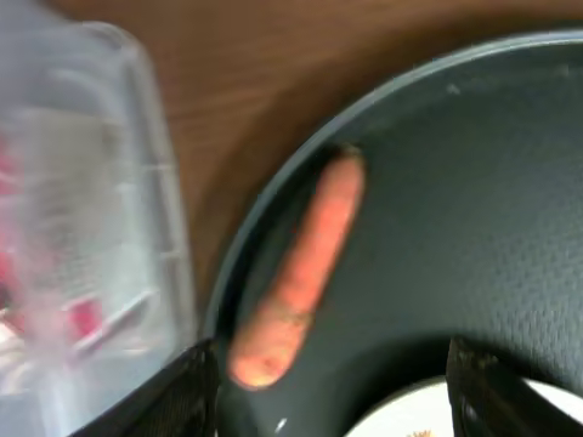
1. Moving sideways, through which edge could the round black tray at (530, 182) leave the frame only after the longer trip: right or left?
left
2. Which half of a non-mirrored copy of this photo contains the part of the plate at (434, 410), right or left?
right
